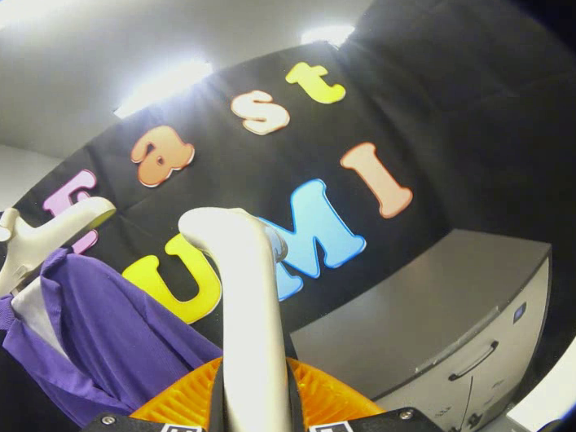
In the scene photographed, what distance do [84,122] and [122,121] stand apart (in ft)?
7.587

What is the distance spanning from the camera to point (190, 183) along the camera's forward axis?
2.806 ft

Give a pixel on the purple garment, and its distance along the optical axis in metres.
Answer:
(107, 341), 0.260 metres

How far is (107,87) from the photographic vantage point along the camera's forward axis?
6.644 ft

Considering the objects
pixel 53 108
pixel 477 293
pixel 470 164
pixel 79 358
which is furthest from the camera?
pixel 53 108

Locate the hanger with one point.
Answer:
[37,242]

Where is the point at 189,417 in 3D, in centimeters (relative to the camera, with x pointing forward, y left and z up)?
(6.5, 3.3, -8.3)

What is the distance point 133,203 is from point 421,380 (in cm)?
97.0

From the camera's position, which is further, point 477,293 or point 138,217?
point 138,217

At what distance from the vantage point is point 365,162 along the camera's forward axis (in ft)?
3.014

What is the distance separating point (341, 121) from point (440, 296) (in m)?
0.782

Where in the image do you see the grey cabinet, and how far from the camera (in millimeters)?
[459, 331], 320 millimeters

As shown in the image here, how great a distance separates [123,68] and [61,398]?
2959 mm

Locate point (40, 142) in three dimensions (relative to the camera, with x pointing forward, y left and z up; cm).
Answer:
(189.0, 266.7, 108.3)

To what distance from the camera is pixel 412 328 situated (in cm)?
39.1

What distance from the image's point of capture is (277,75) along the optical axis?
0.975 m

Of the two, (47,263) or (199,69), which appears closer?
(47,263)

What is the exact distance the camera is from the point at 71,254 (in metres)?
0.280

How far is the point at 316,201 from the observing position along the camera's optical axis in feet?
2.858

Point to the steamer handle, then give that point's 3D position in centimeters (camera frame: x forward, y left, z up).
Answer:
(249, 331), at (10.9, 1.6, -6.0)

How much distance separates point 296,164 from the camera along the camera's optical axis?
89.9 centimetres
